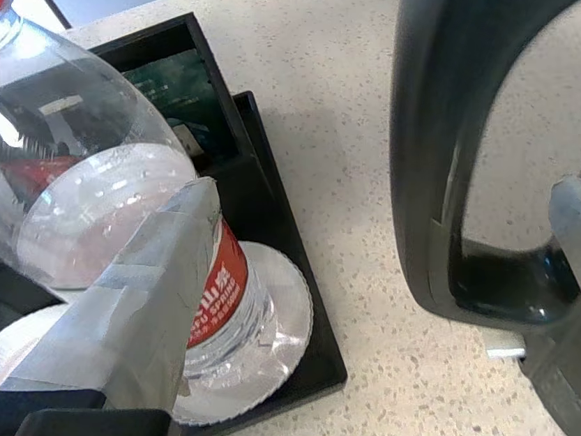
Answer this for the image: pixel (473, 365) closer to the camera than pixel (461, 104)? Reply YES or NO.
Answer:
NO
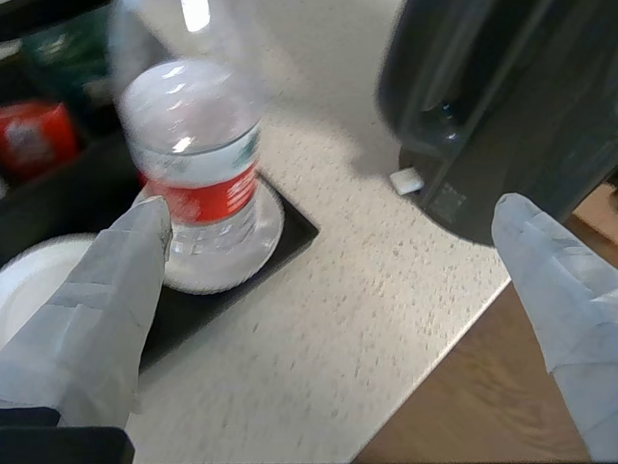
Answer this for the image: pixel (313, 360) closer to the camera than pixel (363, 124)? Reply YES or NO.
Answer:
YES
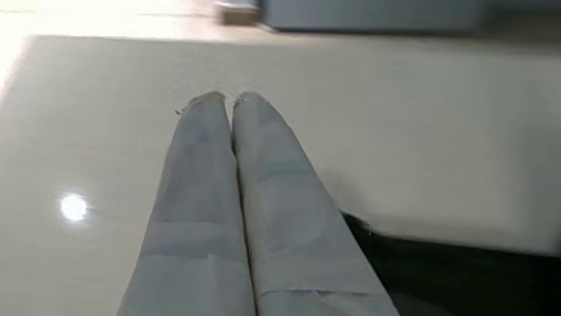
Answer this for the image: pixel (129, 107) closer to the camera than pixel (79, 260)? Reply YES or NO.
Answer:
NO
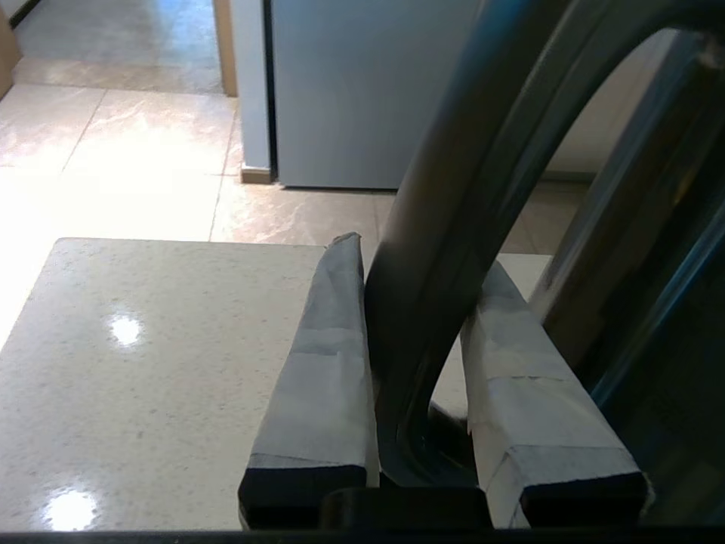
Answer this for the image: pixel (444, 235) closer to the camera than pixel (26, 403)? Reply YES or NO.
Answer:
YES
